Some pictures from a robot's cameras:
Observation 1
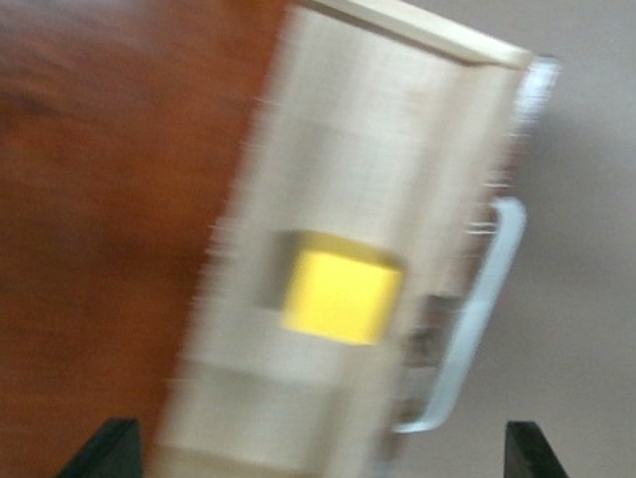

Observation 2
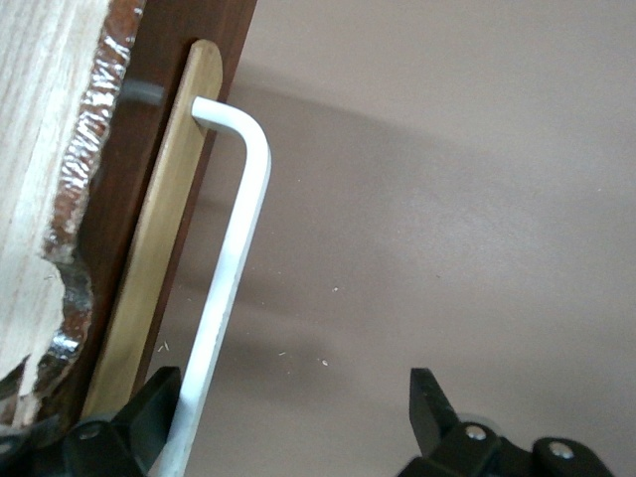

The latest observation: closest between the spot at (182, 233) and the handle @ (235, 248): handle @ (235, 248)
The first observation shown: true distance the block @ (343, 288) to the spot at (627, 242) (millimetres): 318
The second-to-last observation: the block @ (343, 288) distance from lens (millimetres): 356
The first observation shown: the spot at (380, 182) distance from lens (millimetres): 384
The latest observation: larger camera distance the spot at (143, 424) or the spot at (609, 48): spot at (609, 48)
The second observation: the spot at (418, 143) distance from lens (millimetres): 289
